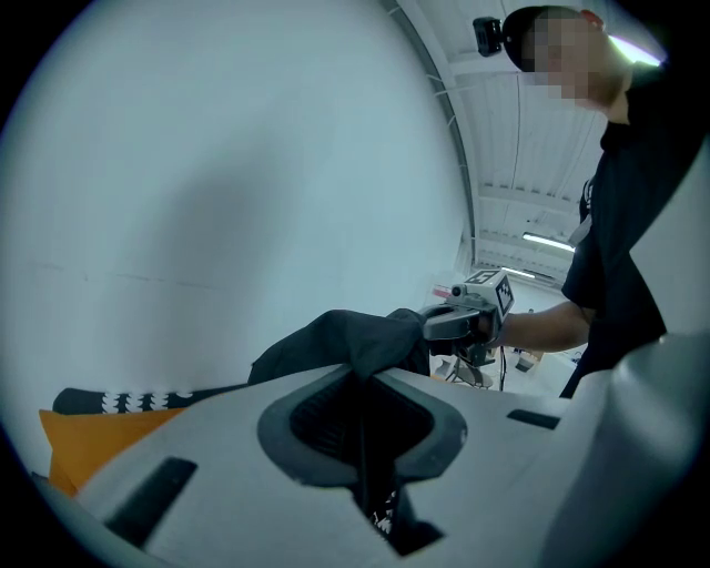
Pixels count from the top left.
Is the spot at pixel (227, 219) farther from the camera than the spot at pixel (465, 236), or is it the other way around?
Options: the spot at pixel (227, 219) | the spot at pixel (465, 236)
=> the spot at pixel (465, 236)
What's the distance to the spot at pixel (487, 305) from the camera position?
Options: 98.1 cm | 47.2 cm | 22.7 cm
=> 22.7 cm
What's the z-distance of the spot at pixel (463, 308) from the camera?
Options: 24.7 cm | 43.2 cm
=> 24.7 cm
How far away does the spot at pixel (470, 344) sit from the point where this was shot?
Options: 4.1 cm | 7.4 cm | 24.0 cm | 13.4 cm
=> 24.0 cm
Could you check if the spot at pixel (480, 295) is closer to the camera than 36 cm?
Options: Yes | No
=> Yes
